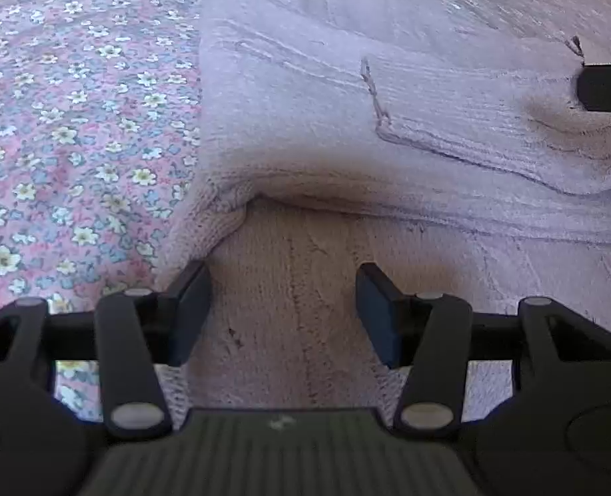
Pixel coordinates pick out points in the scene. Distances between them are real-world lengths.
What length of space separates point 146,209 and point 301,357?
79 millimetres

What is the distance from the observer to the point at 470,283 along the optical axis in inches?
7.47

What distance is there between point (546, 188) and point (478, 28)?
0.202 meters

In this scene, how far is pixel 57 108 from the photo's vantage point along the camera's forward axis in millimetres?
200

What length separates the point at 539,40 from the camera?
0.371m

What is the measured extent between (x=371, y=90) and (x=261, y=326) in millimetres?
133

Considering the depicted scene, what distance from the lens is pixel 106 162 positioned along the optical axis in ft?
0.616

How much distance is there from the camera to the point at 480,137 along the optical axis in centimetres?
21.5

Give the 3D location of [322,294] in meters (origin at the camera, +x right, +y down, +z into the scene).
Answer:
(0.006, 0.016, 0.173)

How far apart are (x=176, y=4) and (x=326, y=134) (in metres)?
0.152

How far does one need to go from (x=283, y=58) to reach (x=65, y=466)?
22.2cm

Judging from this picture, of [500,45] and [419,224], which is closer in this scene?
[419,224]

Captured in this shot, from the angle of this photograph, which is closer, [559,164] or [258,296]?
[258,296]

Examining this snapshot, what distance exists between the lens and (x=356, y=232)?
0.194m

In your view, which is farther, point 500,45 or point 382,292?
point 500,45

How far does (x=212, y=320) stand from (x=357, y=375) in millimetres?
49

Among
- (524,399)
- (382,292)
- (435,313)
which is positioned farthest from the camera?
(382,292)

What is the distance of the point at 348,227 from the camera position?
0.194 meters

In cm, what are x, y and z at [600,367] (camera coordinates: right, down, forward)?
(4.7, 2.1, 6.9)

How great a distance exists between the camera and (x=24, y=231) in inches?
6.26

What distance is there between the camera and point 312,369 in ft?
0.508

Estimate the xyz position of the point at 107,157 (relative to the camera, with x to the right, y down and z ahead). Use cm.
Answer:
(-8.1, -3.5, 19.0)

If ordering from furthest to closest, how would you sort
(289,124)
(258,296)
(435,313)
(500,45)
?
(500,45)
(289,124)
(258,296)
(435,313)
